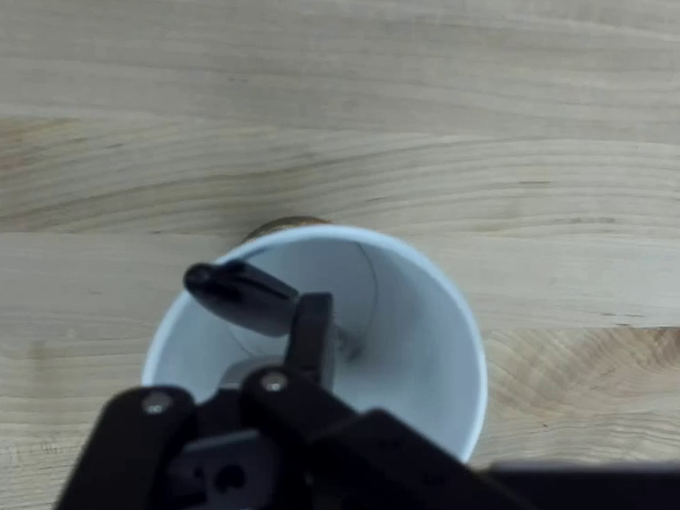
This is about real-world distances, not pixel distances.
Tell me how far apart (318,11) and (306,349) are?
0.542 feet

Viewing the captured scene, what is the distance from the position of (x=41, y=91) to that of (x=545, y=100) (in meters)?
0.194

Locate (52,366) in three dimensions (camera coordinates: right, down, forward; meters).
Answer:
(-0.111, 0.043, 0.267)

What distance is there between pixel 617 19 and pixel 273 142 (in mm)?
151

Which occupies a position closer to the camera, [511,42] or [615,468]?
[615,468]

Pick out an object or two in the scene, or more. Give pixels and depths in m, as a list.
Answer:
- dark pen [241,294]: 0.154 m

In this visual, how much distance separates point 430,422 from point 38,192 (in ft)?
0.545

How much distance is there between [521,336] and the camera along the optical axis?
290mm

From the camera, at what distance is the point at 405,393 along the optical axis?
22.0cm

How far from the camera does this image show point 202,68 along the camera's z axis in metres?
0.252

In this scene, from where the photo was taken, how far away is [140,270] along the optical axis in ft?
0.866

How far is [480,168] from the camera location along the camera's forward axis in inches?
10.72

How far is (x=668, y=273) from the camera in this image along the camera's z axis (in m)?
0.293

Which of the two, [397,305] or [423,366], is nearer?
[423,366]

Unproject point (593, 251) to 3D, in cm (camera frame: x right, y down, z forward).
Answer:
(11.3, -0.2, 28.6)

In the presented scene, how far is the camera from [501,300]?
0.937ft

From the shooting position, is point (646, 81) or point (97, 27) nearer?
point (97, 27)

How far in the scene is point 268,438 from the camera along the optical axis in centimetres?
11.0
